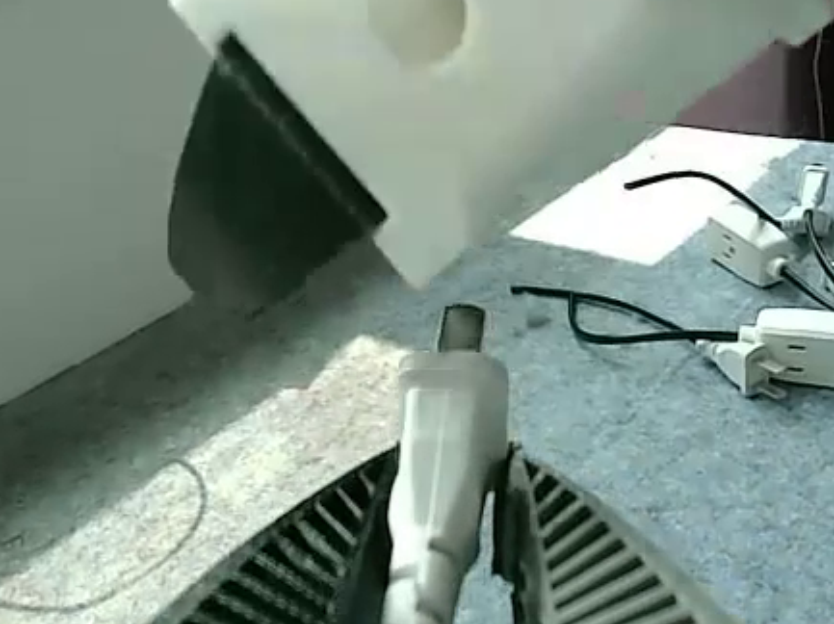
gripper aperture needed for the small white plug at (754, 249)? Around 3.6 cm.
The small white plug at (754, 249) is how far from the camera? Around 53.2 cm.
